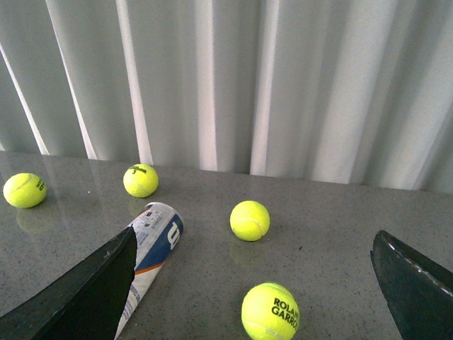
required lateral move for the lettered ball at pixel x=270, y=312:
right
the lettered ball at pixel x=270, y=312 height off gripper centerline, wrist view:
21.1 centimeters down
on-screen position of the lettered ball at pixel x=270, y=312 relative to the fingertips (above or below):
below
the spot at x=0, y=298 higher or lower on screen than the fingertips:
lower
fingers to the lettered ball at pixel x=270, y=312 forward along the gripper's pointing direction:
11.1 centimeters
